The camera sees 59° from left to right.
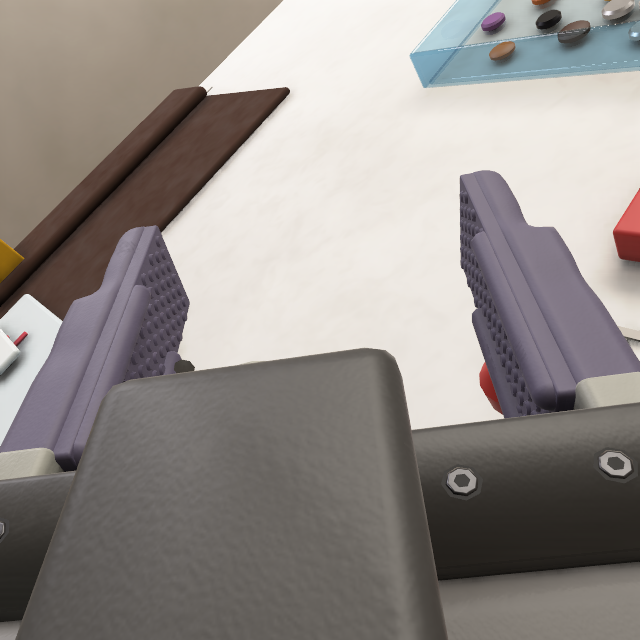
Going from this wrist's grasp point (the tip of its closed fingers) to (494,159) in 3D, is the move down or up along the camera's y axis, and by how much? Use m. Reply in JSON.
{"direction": "up", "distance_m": 0.125}

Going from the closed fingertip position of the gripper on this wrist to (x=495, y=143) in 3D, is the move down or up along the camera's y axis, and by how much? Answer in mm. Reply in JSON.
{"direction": "up", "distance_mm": 144}

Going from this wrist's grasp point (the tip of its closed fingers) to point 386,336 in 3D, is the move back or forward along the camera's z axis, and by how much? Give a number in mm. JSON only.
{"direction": "forward", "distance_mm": 287}

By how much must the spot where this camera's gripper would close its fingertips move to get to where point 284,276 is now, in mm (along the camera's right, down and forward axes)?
(-34, -23, 412)

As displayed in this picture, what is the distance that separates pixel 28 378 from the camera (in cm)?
67.2

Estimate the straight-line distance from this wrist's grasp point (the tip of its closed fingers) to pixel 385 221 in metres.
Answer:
0.395

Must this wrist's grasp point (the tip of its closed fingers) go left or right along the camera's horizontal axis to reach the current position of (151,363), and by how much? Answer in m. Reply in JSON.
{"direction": "left", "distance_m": 0.038}

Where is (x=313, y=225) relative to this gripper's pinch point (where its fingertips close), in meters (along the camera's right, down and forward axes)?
(-0.005, -0.080, 0.444)

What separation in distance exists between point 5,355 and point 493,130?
630mm

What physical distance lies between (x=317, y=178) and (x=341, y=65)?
0.912 feet

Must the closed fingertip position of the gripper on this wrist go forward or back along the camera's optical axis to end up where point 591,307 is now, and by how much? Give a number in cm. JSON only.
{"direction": "back", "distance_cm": 5.8}

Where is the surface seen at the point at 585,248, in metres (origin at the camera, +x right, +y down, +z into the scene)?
(0.188, -0.051, 0.398)

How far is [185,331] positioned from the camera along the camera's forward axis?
23.64 inches

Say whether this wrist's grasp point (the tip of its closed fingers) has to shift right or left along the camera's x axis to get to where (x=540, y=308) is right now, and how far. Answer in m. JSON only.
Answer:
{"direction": "right", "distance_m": 0.041}

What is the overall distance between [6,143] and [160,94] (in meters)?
0.433

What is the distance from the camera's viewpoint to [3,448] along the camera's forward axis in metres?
0.098

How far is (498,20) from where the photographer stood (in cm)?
64.8

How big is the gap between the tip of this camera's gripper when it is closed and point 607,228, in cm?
32.1

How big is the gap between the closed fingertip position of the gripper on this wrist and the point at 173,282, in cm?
4.1

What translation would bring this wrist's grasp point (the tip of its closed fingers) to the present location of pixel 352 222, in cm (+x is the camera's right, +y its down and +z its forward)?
(3.4, -7.7, 41.0)
